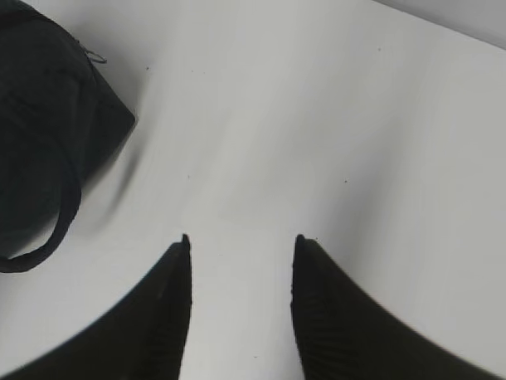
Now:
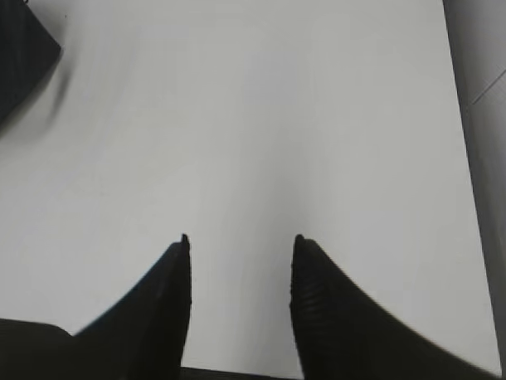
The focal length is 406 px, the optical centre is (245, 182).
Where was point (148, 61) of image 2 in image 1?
[229, 149]
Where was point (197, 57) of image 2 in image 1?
[287, 153]
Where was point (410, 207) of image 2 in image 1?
out of view
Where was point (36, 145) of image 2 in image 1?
[93, 239]
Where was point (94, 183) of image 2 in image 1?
hidden
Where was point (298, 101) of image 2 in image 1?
[395, 238]
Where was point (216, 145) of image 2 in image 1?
[285, 278]
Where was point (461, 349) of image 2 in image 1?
out of view
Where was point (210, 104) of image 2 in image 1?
[289, 221]
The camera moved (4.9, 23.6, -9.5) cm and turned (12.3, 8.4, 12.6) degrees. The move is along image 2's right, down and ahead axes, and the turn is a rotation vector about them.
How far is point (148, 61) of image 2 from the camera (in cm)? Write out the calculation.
In image 1: (229, 149)
Lens distortion: small
Corrected for the turn = (229, 149) rotated by (-12.3, -8.4, -12.6) degrees = (171, 247)
Disparity in y = 247 - 61 = 186 px
Pixels from centre = 247 - 182 = 65 px
Depth = (focal length * move down - pixels from centre * move ahead) / disparity = (406 * 23.6 - 65 * (-9.5)) / 186 = (9581.6 - (-617.5)) / 186 = 10199.1 / 186 = 54.8 cm
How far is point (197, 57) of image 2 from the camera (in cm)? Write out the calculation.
In image 1: (287, 153)
Lens distortion: small
Corrected for the turn = (287, 153) rotated by (-12.3, -8.4, -12.6) degrees = (230, 238)
Disparity in y = 238 - 57 = 181 px
Pixels from centre = 238 - 182 = 56 px
Depth = (focal length * move down - pixels from centre * move ahead) / disparity = (406 * 23.6 - 56 * (-9.5)) / 181 = (9581.6 - (-532)) / 181 = 10113.6 / 181 = 55.9 cm
